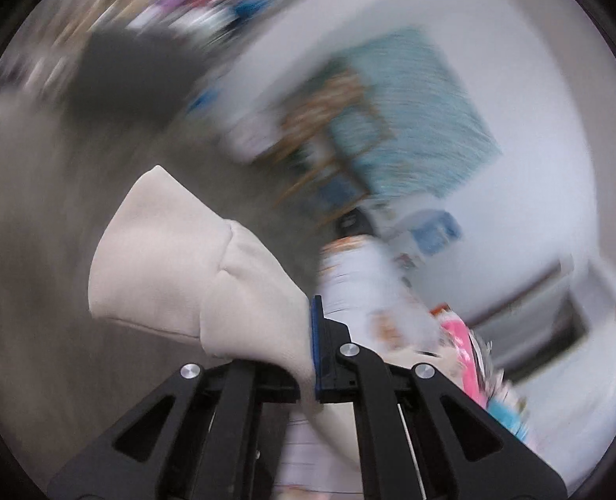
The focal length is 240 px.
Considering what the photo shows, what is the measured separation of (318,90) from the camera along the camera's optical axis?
4.345 feet

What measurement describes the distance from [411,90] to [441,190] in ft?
2.807

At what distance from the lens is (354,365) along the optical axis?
7.1cm

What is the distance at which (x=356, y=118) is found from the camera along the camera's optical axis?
5.219 ft

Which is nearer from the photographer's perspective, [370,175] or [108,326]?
[108,326]

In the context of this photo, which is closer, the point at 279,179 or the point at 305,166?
the point at 279,179

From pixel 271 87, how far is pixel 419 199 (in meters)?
1.448

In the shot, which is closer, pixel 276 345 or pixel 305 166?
pixel 276 345

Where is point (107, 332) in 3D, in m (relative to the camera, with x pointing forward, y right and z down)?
(0.419, -0.496, 0.209)

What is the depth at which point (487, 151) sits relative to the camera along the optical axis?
1.494 metres

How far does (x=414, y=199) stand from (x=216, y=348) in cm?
206.7

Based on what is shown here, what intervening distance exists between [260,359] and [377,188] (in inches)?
76.77

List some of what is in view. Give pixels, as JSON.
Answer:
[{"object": "sleeve cuff", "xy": [196, 269]}]

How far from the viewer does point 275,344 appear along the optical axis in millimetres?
74

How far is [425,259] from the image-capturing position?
6.461ft

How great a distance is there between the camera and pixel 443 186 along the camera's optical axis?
1.746 m

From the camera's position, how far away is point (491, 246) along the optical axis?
192.0cm

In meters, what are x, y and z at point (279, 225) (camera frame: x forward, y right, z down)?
(1.285, -0.152, -0.129)
